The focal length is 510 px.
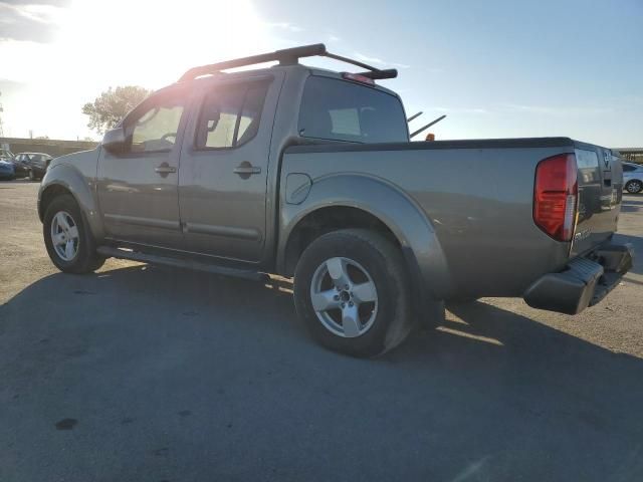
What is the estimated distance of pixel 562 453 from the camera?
7.52 feet

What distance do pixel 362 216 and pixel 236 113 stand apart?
1.41 metres

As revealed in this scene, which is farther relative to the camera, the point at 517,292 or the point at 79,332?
the point at 79,332

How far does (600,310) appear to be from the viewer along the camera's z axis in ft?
15.2

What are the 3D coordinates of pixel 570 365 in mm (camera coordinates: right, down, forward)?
(1641, 819, 3355)

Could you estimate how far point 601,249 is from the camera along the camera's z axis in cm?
344

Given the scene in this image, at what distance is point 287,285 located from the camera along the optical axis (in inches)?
207

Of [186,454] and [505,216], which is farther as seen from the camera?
[505,216]

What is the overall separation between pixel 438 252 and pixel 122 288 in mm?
3284

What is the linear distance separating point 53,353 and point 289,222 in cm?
176

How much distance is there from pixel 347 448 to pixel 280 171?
2056 mm

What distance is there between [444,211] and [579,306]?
0.87 metres

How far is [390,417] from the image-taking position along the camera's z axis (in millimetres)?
2576

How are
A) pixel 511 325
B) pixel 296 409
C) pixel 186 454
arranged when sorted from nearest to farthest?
pixel 186 454, pixel 296 409, pixel 511 325

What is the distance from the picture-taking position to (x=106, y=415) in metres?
2.51

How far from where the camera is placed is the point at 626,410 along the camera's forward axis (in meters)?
2.74

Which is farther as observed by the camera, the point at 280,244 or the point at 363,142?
the point at 363,142

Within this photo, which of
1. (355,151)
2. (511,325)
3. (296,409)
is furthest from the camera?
(511,325)

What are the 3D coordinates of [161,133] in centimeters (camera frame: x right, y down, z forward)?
(-145, -98, 460)

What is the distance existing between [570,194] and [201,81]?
309 centimetres

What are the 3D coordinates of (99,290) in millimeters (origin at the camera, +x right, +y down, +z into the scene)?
(-2104, 472, 4828)

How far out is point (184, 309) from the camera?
430 cm

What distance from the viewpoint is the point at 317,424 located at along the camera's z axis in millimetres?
2494
